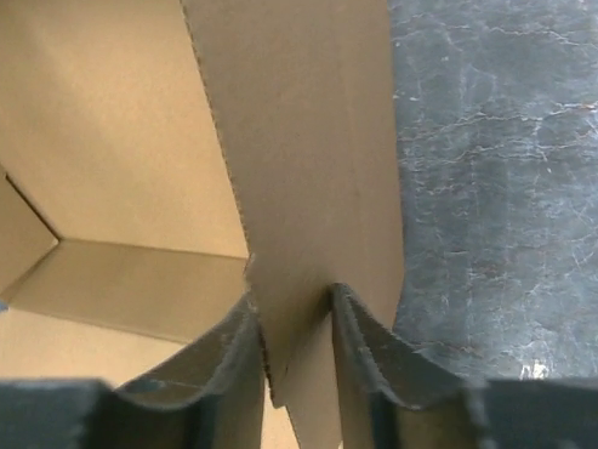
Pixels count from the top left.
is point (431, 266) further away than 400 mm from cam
No.
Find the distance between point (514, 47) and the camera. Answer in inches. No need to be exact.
Roughly 10 in.
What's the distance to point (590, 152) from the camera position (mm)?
That's 233 mm.
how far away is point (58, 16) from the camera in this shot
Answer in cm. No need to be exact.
20 cm, roughly.
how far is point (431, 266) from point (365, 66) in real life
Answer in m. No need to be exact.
~0.14 m
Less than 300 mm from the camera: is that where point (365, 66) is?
Yes.
